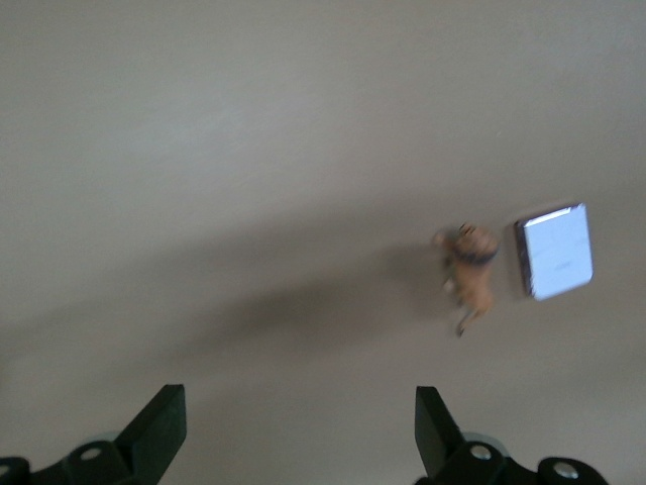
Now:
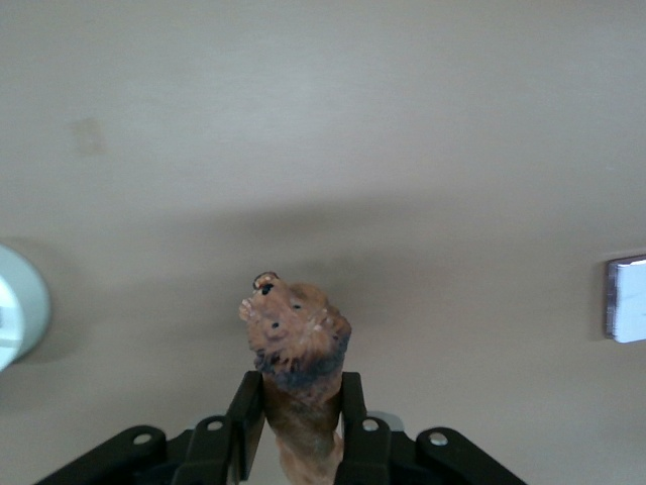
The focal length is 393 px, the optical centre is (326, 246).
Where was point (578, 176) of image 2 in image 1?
[471, 147]
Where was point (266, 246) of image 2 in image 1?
[178, 255]
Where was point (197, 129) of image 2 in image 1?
[88, 150]
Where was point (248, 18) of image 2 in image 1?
[122, 36]
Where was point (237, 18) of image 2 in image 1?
[110, 37]
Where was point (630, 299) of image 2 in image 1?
[539, 256]
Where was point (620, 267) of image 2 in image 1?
[525, 226]
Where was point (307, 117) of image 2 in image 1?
[197, 124]
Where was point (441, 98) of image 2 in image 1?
[325, 90]
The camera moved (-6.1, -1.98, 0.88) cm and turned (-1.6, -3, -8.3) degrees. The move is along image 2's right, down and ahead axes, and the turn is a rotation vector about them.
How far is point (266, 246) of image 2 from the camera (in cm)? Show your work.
Match in image 1: (178, 255)
Lens distortion: small
Corrected for the turn = (178, 255) rotated by (1.6, 3, 8.3) degrees = (202, 224)
Parallax in x = 202 - 266 = -64 px
Pixels from centre = 202 - 326 = -124 px
Depth = (focal length · move right - pixels from centre · move ahead) / parallax = (393 · (-6.1) - (-124) · 0.88) / (-64) = (-2397.3 - (-109.12)) / (-64) = -2288.18 / (-64) = 35.8 cm
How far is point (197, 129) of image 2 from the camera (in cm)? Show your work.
Match in image 1: (88, 150)
Lens distortion: small
Corrected for the turn = (88, 150) rotated by (1.6, 3, 8.3) degrees = (130, 110)
Parallax in x = 130 - 197 = -67 px
Pixels from centre = 130 - 326 = -196 px
Depth = (focal length · move right - pixels from centre · move ahead) / parallax = (393 · (-6.1) - (-196) · 0.88) / (-67) = (-2397.3 - (-172.48)) / (-67) = -2224.82 / (-67) = 33.2 cm
